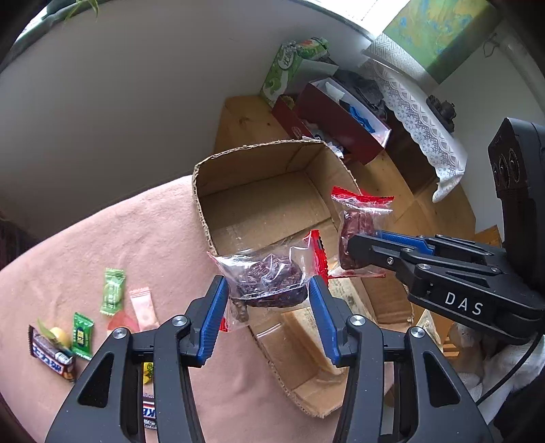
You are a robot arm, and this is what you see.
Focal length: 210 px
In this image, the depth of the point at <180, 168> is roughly 0.890m.
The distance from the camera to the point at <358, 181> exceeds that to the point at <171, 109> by 0.156m.
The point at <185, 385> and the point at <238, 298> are 0.075m apart.
